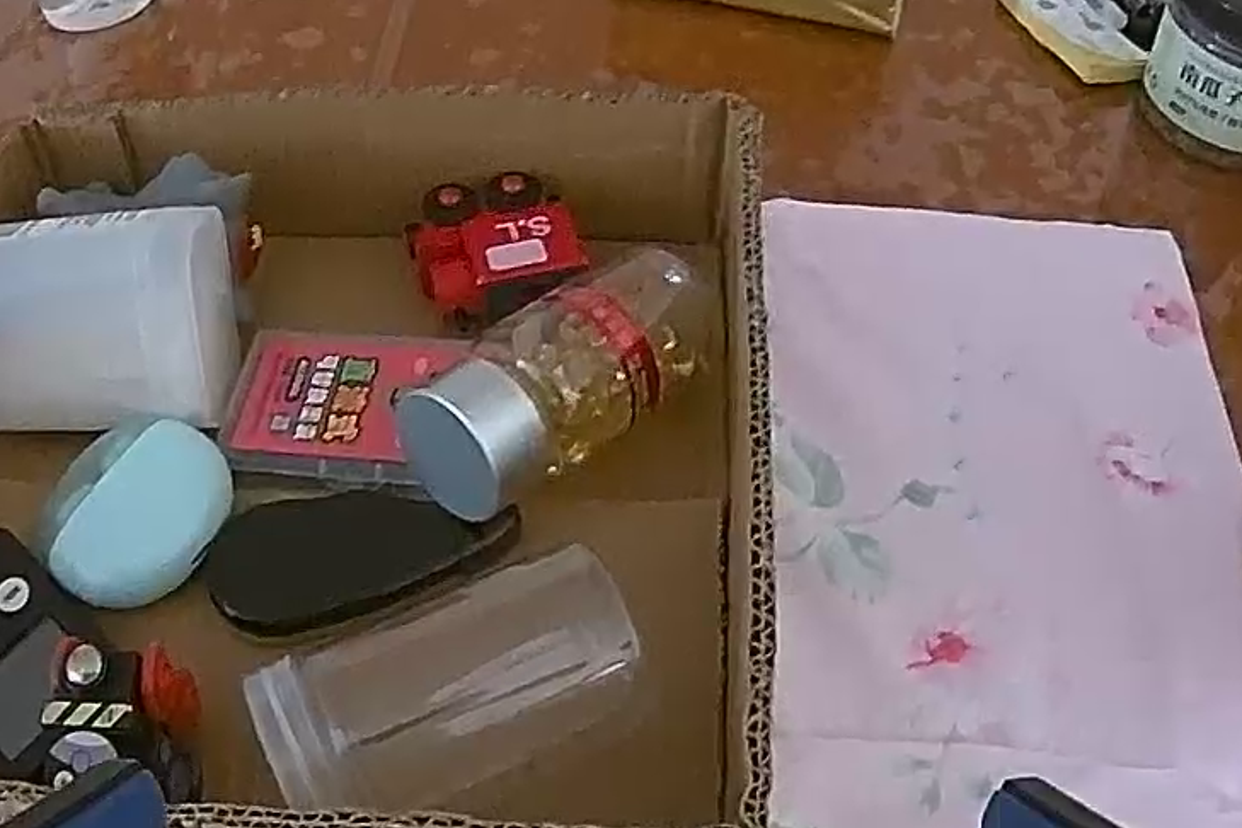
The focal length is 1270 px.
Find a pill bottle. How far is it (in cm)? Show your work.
Pixel: (569, 391)
Edges: (515, 315), (603, 447)
Apparent span = √((603 − 515)² + (447 − 315)²) = 159 px
True span ≈ 4.2 cm
Depth = focal length × true span ÷ apparent span = 1270 × 4.2 ÷ 159 = 33.5 cm
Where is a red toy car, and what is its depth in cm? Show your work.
Pixel: (500, 244)
Edges: (416, 273), (569, 212)
Apparent span = √((569 − 416)² + (273 − 212)²) = 165 px
True span ≈ 5.2 cm
Depth = focal length × true span ÷ apparent span = 1270 × 5.2 ÷ 165 = 40.0 cm
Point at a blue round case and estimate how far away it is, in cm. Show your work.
Pixel: (140, 506)
Edges: (78, 599), (194, 426)
Apparent span = √((194 − 78)² + (599 − 426)²) = 208 px
True span ≈ 5.8 cm
Depth = focal length × true span ÷ apparent span = 1270 × 5.8 ÷ 208 = 35.4 cm
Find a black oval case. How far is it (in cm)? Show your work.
Pixel: (348, 561)
Edges: (202, 580), (519, 538)
Apparent span = √((519 − 202)² + (580 − 538)²) = 320 px
True span ≈ 8.7 cm
Depth = focal length × true span ÷ apparent span = 1270 × 8.7 ÷ 320 = 34.5 cm
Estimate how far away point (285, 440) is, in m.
0.363
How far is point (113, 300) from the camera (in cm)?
34.4
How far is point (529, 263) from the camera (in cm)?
38.3
